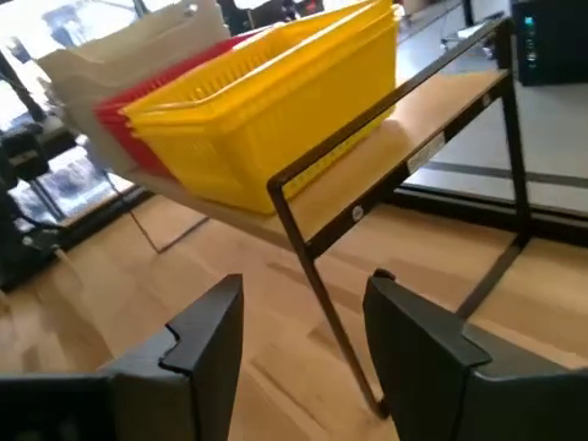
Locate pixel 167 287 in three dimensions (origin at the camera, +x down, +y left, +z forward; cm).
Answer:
(8.2, 15.5, 47.5)

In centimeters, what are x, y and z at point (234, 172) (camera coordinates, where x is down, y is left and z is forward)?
(-2.6, 3.2, 21.2)

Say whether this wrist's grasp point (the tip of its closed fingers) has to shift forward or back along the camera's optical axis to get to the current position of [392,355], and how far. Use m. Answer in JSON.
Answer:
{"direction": "back", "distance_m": 0.022}

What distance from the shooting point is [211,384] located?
66 mm

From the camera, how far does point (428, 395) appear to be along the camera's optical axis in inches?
2.90

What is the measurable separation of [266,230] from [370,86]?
10.9cm

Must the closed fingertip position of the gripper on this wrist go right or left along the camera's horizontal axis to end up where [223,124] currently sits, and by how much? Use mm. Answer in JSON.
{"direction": "left", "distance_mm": 37}

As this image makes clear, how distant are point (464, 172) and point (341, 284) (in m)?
1.73

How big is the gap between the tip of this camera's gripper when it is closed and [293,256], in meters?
0.33

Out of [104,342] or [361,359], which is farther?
[104,342]

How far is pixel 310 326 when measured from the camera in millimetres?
350

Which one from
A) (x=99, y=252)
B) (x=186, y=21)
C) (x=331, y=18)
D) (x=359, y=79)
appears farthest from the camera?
(x=99, y=252)

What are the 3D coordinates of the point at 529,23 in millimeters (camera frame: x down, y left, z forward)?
(-1142, -1363, 2383)

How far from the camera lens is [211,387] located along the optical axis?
0.216 ft

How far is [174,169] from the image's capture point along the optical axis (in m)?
0.27

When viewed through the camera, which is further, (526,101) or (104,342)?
(526,101)

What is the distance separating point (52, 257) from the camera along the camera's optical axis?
66.3cm

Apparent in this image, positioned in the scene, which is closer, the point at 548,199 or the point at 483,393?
the point at 483,393

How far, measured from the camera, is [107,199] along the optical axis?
77.6 cm

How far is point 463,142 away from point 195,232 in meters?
1.93

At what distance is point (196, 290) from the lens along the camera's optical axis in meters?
0.45

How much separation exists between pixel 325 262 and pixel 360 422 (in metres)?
0.18

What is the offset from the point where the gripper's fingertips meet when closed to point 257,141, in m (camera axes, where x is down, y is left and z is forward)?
(-0.059, 0.022, 0.091)

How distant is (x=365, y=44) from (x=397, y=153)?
2.53 inches

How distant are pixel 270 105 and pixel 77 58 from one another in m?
0.25

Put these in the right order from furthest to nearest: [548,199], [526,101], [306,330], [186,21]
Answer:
[526,101] > [548,199] > [186,21] > [306,330]

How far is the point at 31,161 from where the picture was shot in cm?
50.8
